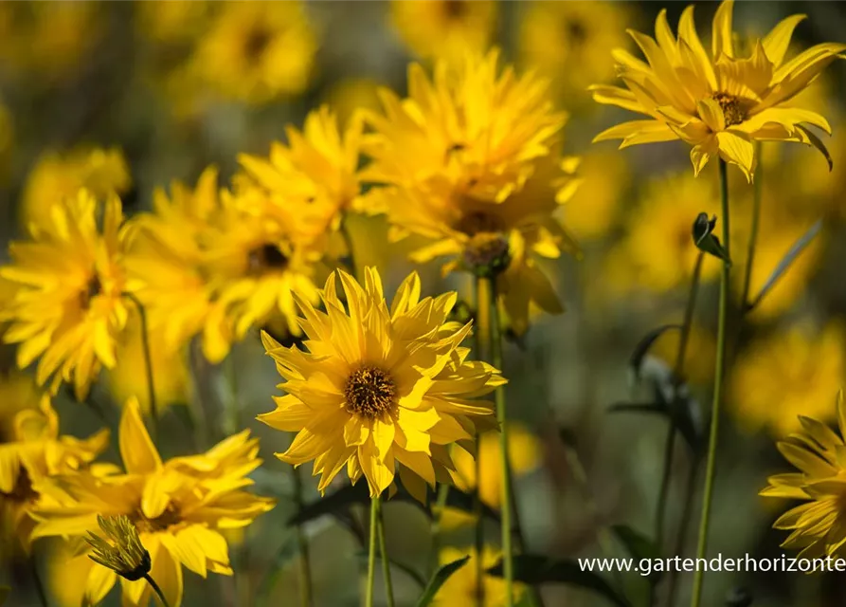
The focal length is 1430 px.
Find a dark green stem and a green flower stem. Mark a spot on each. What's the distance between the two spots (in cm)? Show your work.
Dark green stem: pixel (753, 227), depth ≈ 46.3 cm
Green flower stem: pixel (677, 382), depth ≈ 47.5 cm
Difference across the image ≈ 5.6 cm
Depth difference = 47.5 − 46.3 = 1.2 cm
Distance = √(difference across the image² + depth difference²) = √(5.6² + 1.2²) = 5.7 cm
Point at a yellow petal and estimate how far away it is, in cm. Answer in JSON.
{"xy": [136, 442], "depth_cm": 43.6}
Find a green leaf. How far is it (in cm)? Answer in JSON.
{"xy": [786, 263], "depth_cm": 44.6}
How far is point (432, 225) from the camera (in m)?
0.459
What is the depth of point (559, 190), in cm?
47.0
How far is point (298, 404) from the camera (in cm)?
38.4
